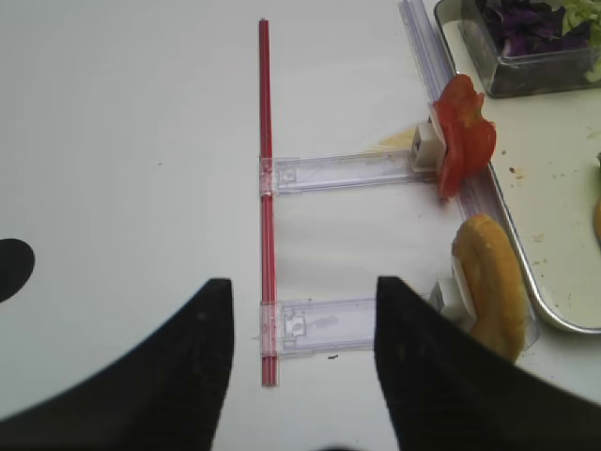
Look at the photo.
**Question:** Say the depth of the tomato slices located at (x=464, y=142). Tell me briefly.
**Answer:** 14.0 in or so.

**Question:** I want to know how far pixel (x=322, y=72) is from the camera. Tell me briefly.
**Answer:** That's 18.8 in.

**Question:** Which is the far one, pixel (x=208, y=329) or pixel (x=315, y=148)? Tell me briefly.
**Answer:** Pixel (x=315, y=148) is further.

